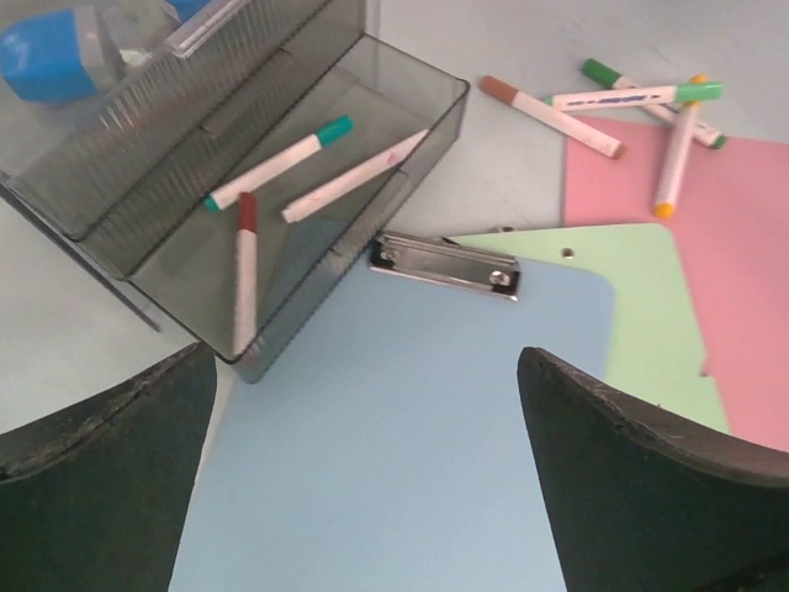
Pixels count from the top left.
(1) In this picture, the green board at (625,252) is left of the gripper or right?
Solution: right
(2) How far do I shift left or right to line up with the teal-capped marker at (334,130)?
Solution: 2.2 cm to the left
(3) How far should you strafe to line up with the pink board at (771,227)?
Solution: 28.9 cm to the right
(4) The green board at (625,252): how far in front of the fingers, along the direction the hand points?
Solution: 16.6 cm
(5) Is the gripper going to be short of the pink board at (771,227) even after moving 10 cm in the direction it points? True or false?
Solution: true
